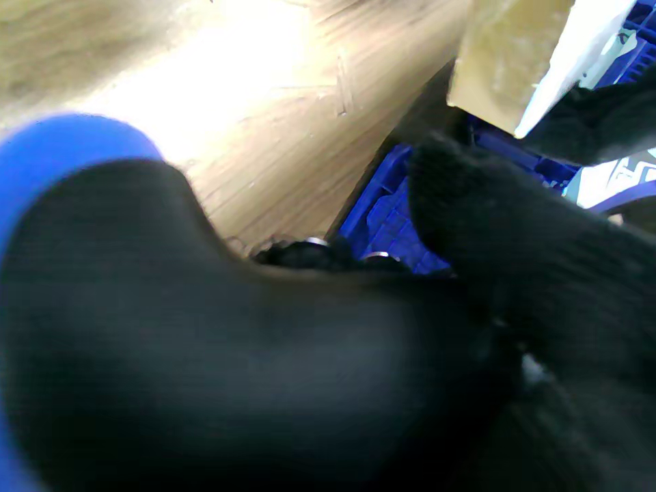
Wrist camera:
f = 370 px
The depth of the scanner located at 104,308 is 2.1 inches.
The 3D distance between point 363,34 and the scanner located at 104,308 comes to 8.9 inches.
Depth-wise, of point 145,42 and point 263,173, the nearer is point 145,42.
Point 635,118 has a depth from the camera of 6.9 inches.
